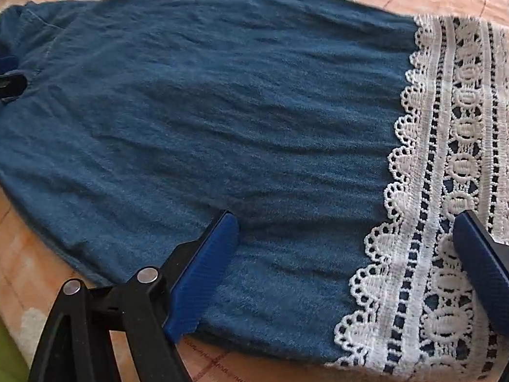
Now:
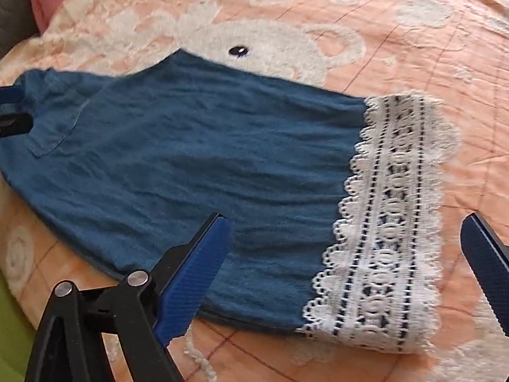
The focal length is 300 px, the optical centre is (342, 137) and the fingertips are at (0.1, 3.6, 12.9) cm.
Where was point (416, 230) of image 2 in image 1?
[495, 204]
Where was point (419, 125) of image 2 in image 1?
[489, 55]
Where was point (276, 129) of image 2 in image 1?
[292, 47]
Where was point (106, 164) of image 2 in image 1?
[68, 98]
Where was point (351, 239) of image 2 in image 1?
[406, 217]
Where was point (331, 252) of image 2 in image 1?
[376, 236]
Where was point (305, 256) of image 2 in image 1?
[335, 240]
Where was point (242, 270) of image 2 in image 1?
[238, 260]
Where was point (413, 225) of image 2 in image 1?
[490, 197]
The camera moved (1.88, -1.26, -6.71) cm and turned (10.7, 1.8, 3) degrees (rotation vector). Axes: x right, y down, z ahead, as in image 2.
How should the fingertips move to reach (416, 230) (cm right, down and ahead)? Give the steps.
Match in image 1: (495, 204)
Lens distortion: too large to triangulate
Estimated depth ≈ 17.9 cm
Right of the camera ≈ 4.7 cm
Down from the camera ≈ 5.8 cm
From the fingertips = (right, down, depth) - fingertips = (4.7, 5.8, 17.9) - (0.1, 3.6, 12.9) = (4.6, 2.2, 5.0) cm
Is that point where the fingertips would close? no
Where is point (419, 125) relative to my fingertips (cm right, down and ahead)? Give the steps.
Match in image 1: (489, 55)
Lens distortion: too large to triangulate
Estimated depth ≈ 23.6 cm
Right of the camera ≈ 6.2 cm
Down from the camera ≈ -1.0 cm
From the fingertips = (right, down, depth) - fingertips = (6.2, -1.0, 23.6) - (0.1, 3.6, 12.9) = (6.1, -4.6, 10.7) cm
Is that point where the fingertips would close? no
